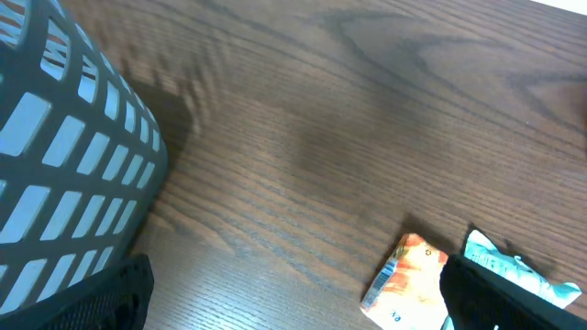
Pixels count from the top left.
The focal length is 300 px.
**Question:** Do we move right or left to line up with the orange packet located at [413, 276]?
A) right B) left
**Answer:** A) right

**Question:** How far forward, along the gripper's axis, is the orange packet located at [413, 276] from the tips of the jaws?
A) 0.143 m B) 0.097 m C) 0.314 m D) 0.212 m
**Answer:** B) 0.097 m

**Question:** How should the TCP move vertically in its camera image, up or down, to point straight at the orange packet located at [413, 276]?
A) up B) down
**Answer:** B) down

